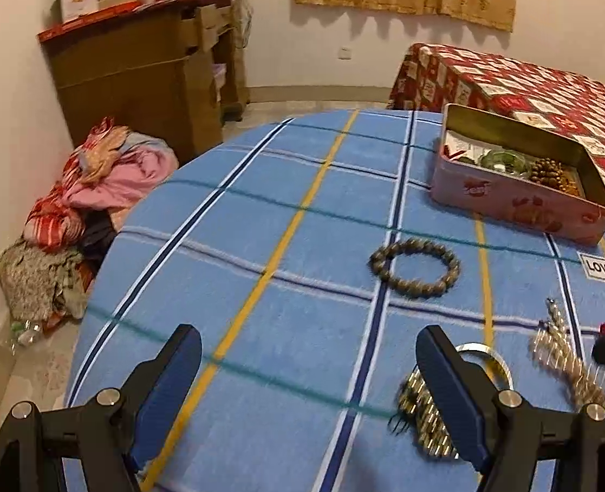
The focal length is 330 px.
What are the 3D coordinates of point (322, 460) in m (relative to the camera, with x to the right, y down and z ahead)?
(0.009, 0.103, 0.136)

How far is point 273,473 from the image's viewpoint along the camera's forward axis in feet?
0.43

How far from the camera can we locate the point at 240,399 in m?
0.16

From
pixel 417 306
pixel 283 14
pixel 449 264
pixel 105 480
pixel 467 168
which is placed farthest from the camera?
pixel 283 14

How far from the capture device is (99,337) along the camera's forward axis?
183mm

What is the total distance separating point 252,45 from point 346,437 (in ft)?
7.43

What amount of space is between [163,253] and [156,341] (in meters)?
0.08

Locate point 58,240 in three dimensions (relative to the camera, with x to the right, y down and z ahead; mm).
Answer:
(-753, -14, 831)

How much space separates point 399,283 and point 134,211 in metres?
0.24

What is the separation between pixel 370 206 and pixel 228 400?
20.0 cm

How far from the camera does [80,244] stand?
0.93 m

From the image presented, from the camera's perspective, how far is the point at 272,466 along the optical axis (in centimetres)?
13.3

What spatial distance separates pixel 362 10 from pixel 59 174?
1924 millimetres

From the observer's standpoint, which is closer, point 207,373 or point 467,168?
point 207,373

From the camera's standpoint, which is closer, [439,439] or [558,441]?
[558,441]

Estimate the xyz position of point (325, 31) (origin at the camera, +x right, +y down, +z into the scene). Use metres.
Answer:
(0.142, -1.377, 1.821)

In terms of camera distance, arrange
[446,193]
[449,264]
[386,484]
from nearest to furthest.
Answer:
[386,484] < [449,264] < [446,193]

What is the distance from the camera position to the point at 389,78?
6.687 feet

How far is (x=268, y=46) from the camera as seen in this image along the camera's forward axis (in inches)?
74.68

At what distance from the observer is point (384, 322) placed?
0.20m

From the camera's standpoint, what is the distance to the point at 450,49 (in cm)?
104.6

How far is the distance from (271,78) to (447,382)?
2313 millimetres

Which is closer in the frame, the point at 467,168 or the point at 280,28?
the point at 467,168
